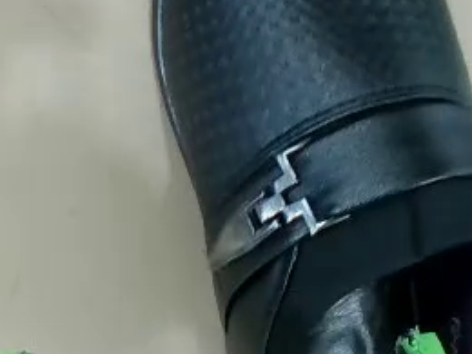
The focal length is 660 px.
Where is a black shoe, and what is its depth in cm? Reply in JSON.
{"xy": [344, 164], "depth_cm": 16.0}
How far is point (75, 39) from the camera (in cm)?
21.3
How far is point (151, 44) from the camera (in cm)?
22.0
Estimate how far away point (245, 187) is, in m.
0.175
